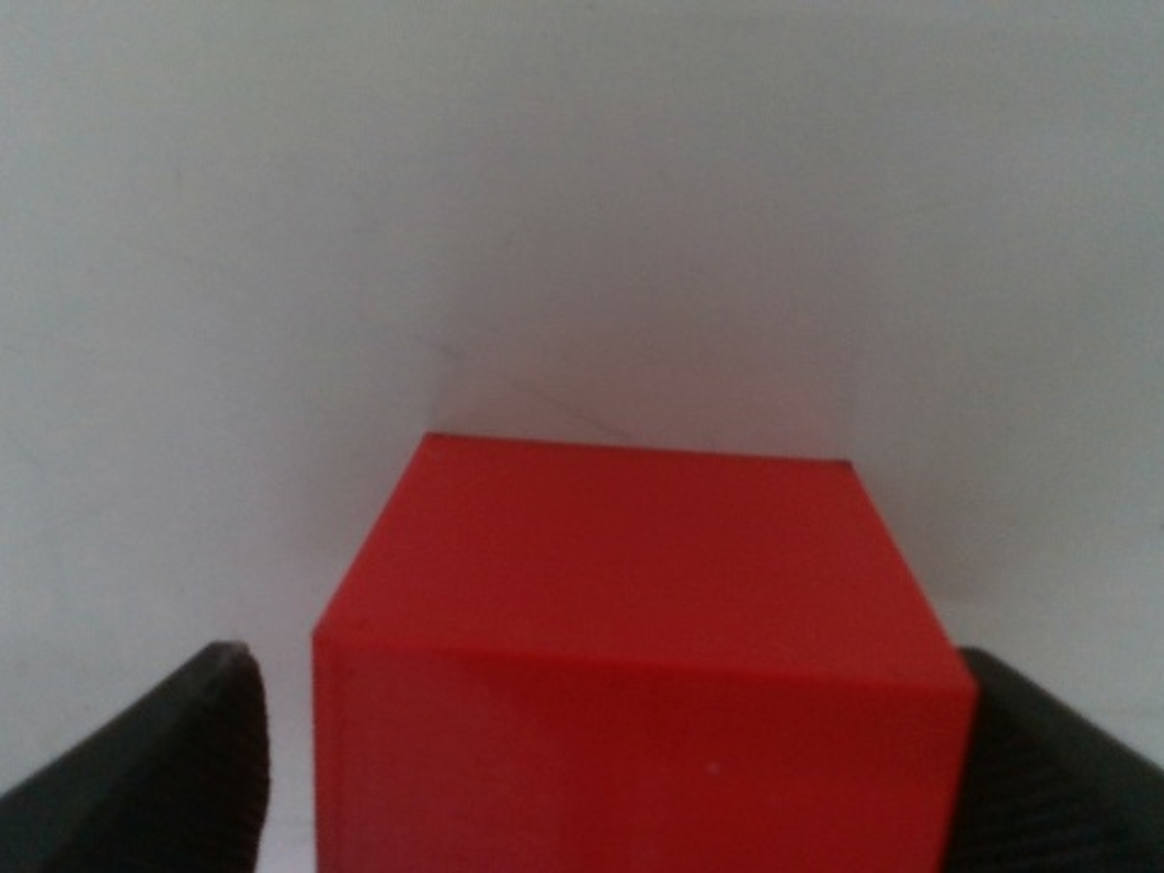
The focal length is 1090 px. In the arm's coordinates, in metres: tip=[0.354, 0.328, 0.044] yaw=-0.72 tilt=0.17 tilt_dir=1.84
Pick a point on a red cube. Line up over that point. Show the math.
Red cube: pixel (636, 655)
Spot straight below the gripper: (588, 728)
Error right in the image ≈ 0.006 m
Error up in the image ≈ 0.021 m
Image right, in the arm's axes = (cos(yaw), sin(yaw)) = (cos(-0.72), sin(-0.72)) = (0.752, -0.659)
Image up, in the arm's axes = (-sin(yaw), cos(yaw)) = (0.659, 0.752)
Move = error right * image right + error up * image up = 0.006 * (0.752, -0.659) + 0.021 * (0.659, 0.752) = (0.018, 0.012) m
Goal = tip + move = (0.354, 0.328) + (0.018, 0.012) = (0.372, 0.340) m
Length of the move = sqrt(0.018^2 + 0.012^2) = 0.022 m
Lined up already (within 0.02 m)? 0.022 >= 0.02, so no
